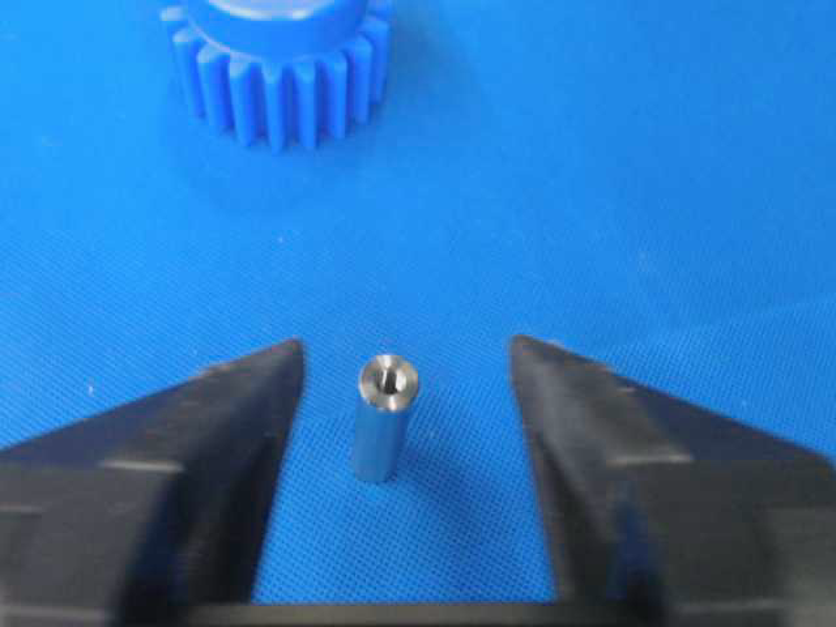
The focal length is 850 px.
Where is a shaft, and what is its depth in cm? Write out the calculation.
Location: (379, 418)
Opposite edges: (356, 416), (408, 420)
Size in pixels = √((408 - 356)² + (420 - 416)²) = 52 px
Actual size ≈ 1.1 cm
Depth = focal length × actual size / size in pixels = 850 × 1.1 / 52 = 18.0 cm
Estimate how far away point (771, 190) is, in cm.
25.9
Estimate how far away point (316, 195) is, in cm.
24.2
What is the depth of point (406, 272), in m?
0.23
